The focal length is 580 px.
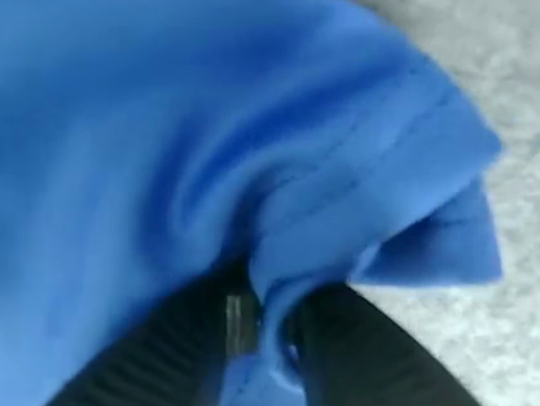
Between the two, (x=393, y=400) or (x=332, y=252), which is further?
(x=332, y=252)

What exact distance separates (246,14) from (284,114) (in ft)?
0.060

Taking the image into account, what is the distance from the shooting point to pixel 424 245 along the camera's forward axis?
114 millimetres

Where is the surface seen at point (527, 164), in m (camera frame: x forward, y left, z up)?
(0.112, -0.050, 0.008)

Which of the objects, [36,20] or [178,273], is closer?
[36,20]

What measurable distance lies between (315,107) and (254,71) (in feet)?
0.040

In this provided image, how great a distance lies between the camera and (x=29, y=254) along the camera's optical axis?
11.3cm

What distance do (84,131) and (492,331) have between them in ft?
0.332

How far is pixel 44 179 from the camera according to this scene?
0.104 metres

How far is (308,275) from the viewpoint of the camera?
11.4 cm

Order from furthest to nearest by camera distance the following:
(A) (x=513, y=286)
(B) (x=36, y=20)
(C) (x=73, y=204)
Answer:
(A) (x=513, y=286) → (C) (x=73, y=204) → (B) (x=36, y=20)

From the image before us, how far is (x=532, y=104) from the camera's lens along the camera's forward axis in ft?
0.342

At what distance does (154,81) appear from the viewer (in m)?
0.094

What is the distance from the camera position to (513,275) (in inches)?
5.04

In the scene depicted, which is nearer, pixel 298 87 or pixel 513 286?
pixel 298 87

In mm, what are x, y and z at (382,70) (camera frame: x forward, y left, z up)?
(95, -19, 22)

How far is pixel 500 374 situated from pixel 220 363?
0.076 metres

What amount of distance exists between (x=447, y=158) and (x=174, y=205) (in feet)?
0.163

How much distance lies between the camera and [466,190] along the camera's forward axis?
0.108 m

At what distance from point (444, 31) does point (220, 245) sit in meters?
0.057

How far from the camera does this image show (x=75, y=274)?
0.381 feet

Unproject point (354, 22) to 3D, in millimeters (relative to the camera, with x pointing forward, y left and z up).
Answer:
(91, -13, 28)

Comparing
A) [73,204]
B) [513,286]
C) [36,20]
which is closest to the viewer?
[36,20]
